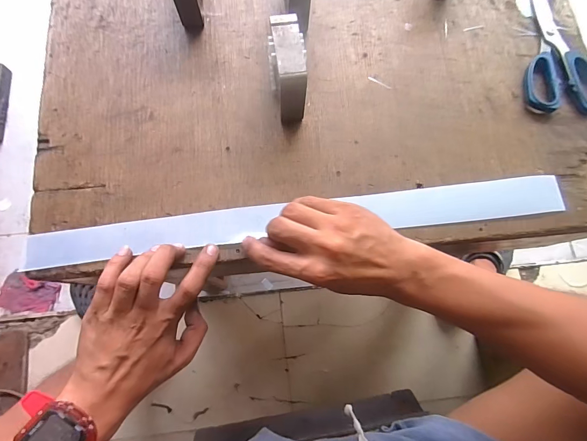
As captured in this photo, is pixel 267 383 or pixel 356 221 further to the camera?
pixel 267 383

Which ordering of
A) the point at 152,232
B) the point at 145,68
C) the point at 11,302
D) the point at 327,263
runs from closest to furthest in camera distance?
1. the point at 327,263
2. the point at 152,232
3. the point at 145,68
4. the point at 11,302

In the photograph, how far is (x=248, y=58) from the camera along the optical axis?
38.6 centimetres

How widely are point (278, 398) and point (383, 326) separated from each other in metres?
0.29

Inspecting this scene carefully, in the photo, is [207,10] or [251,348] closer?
[207,10]

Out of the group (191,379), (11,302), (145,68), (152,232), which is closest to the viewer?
(152,232)

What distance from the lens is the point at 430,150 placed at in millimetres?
365

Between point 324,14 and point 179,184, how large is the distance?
0.896 feet

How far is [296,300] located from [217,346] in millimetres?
211

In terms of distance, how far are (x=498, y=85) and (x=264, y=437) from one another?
1.762 ft

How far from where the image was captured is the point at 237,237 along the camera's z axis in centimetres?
33.2

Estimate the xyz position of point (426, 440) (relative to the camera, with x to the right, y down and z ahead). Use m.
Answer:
(0.164, 0.272, 0.406)

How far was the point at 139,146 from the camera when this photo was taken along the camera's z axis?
356mm

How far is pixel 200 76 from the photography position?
0.38 metres

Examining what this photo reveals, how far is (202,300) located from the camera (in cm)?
79.4

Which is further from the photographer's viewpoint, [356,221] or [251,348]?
[251,348]

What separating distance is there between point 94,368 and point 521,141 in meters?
0.49

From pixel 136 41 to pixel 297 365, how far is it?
0.69 metres

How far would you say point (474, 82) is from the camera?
15.33 inches

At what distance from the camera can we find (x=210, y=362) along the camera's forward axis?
76.1 cm

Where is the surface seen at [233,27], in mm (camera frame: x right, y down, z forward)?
(-72, -232, 395)

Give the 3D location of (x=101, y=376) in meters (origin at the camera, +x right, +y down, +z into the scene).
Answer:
(-0.167, 0.136, 0.286)

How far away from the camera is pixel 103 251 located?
1.080 feet
